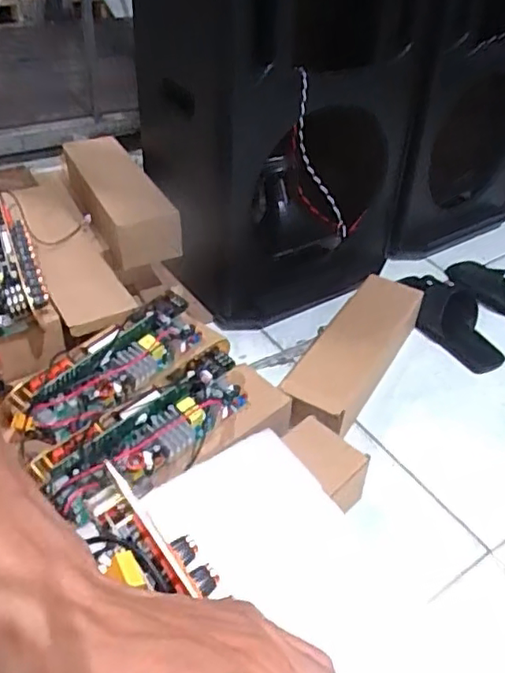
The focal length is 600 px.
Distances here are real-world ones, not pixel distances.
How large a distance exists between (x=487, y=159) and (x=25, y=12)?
4.680 feet

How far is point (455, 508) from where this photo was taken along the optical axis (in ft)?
2.404

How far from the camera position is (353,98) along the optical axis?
843 mm

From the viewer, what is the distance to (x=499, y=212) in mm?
1242

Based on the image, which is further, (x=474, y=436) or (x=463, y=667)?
(x=474, y=436)

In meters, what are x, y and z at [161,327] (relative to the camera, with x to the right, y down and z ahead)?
(-0.119, -0.013, 0.798)

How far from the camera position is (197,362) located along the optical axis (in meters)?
0.722

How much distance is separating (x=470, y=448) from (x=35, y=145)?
1024 millimetres

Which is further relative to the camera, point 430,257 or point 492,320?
point 430,257

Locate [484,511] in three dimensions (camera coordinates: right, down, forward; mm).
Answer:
(278, 208, 730)

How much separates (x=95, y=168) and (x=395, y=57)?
1.619 ft

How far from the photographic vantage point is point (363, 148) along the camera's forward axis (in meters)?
0.900

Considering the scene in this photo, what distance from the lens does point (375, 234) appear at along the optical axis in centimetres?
101.4

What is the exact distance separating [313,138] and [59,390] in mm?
467

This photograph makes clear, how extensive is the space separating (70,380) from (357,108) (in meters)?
0.546

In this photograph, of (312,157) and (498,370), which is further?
(498,370)

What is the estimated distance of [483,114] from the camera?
1.158 m

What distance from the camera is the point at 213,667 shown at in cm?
18.8

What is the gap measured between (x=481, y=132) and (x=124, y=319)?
0.869m

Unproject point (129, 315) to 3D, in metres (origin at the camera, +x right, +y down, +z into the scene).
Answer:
(-0.154, -0.028, 0.764)

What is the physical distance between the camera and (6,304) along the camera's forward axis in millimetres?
693

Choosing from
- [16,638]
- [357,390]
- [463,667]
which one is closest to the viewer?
[16,638]

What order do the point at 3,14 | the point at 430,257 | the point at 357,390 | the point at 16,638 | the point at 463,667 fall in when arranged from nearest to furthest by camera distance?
the point at 16,638 < the point at 463,667 < the point at 357,390 < the point at 430,257 < the point at 3,14
